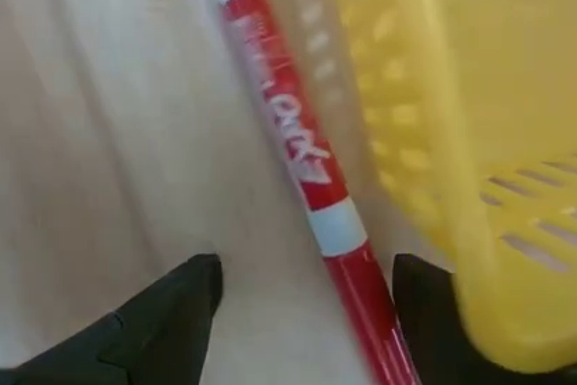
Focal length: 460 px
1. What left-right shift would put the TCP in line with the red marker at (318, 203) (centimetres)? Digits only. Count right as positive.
0.2
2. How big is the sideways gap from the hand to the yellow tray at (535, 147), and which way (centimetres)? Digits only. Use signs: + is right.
5.2
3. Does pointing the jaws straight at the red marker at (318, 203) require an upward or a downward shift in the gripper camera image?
up
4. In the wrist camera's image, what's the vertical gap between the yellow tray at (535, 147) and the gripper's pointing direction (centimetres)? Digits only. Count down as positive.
-2.9
